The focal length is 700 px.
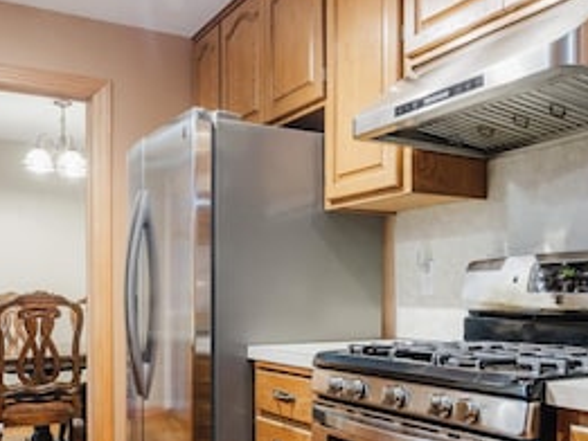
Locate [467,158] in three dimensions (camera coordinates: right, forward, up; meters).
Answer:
(0.56, 2.32, 0.19)

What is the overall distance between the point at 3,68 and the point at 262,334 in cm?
179

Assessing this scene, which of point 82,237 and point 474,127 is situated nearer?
point 474,127

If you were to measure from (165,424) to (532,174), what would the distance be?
1543 mm

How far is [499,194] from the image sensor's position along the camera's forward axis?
230cm

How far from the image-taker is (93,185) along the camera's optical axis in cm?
338

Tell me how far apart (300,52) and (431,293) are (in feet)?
3.38

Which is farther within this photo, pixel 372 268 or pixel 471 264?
pixel 372 268

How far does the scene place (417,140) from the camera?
2172 millimetres

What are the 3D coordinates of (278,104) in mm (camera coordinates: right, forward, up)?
(-63, 2865, 449)

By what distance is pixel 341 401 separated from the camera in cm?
177

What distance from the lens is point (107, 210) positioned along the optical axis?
133 inches

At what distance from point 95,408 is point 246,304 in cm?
133

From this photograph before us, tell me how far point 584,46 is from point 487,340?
3.24 feet

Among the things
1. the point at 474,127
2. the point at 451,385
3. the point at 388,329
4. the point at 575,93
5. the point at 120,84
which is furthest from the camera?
the point at 120,84

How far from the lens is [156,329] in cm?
262

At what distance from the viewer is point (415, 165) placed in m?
2.22

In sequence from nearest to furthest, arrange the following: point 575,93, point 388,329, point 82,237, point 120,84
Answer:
point 575,93
point 388,329
point 120,84
point 82,237

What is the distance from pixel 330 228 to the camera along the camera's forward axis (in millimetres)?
2614

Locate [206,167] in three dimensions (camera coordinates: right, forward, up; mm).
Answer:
(-293, 2375, 168)

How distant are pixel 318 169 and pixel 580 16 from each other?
1212mm

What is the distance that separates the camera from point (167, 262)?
256 cm

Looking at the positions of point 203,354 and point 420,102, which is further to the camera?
point 203,354
